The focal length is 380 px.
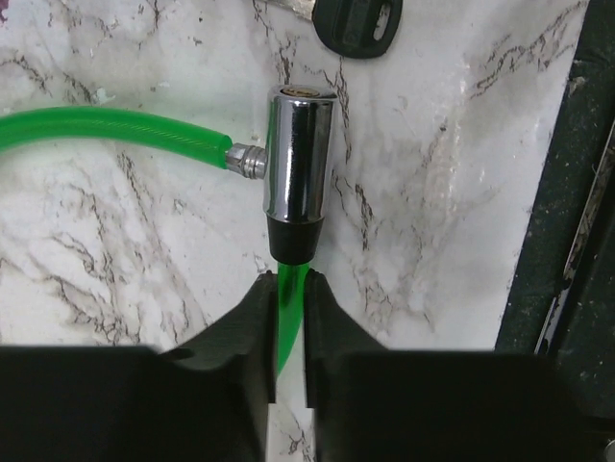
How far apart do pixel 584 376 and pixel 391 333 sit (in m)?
0.10

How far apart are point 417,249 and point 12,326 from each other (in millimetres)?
226

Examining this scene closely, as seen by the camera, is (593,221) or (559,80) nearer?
(559,80)

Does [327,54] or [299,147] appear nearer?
[299,147]

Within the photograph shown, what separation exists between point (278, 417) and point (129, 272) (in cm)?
11.9

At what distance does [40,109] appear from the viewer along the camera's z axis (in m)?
0.15

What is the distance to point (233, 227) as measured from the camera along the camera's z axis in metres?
0.17

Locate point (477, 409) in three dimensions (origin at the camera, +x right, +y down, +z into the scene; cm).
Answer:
(1.4, 1.5, 3.1)

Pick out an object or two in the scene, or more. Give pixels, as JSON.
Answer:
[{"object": "green cable", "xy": [288, 289]}]

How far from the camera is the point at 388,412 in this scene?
0.03 metres

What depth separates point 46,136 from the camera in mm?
149

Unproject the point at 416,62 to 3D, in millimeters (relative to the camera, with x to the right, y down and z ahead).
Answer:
(38, -62, 134)

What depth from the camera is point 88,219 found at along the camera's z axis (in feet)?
0.58

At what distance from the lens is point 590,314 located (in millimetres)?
172

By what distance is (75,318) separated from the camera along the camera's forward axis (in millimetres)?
204

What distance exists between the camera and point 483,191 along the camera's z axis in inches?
5.96

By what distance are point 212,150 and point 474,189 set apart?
0.339ft

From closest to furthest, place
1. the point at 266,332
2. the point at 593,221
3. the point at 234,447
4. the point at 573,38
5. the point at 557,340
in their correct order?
the point at 234,447
the point at 266,332
the point at 573,38
the point at 593,221
the point at 557,340
